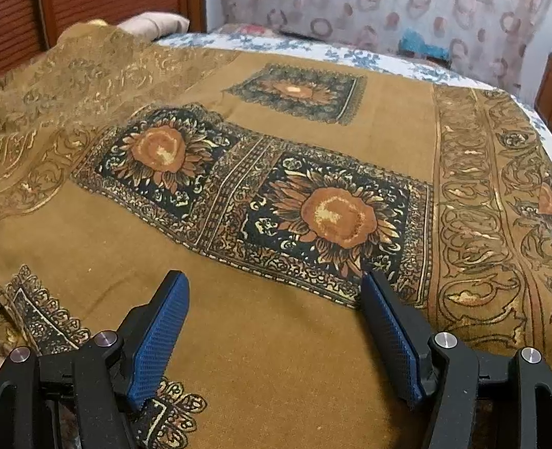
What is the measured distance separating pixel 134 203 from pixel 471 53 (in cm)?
211.6

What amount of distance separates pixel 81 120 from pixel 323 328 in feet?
0.70

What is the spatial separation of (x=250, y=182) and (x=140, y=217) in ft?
0.18

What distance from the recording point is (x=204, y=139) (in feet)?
0.56

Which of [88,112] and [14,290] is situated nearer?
[14,290]

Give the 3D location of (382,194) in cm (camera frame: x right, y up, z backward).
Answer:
(5.3, 1.4, -15.0)

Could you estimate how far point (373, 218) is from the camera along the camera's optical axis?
0.14 meters

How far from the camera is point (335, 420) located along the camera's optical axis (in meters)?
0.08

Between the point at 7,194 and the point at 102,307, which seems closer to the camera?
the point at 102,307

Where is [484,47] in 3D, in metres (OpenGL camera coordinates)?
(1.302, 1.054, -1.399)

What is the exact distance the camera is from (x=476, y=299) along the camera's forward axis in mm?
97

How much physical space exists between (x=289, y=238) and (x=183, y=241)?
4.4cm

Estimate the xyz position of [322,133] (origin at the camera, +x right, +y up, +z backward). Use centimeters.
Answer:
(2.9, 5.5, -18.7)

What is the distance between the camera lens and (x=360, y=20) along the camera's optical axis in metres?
1.66

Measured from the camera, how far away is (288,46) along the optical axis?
35.1 cm

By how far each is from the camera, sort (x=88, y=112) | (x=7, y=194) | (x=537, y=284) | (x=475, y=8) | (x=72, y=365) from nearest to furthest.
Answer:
1. (x=72, y=365)
2. (x=537, y=284)
3. (x=7, y=194)
4. (x=88, y=112)
5. (x=475, y=8)

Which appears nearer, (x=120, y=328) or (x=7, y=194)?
(x=120, y=328)

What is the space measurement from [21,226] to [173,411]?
0.413 feet

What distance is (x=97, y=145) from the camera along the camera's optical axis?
6.42 inches

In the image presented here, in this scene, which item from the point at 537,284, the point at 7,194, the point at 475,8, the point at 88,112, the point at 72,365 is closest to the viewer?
the point at 72,365

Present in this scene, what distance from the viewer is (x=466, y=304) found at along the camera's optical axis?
0.10 meters

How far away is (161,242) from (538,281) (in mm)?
155

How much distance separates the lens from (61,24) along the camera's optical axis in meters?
0.64
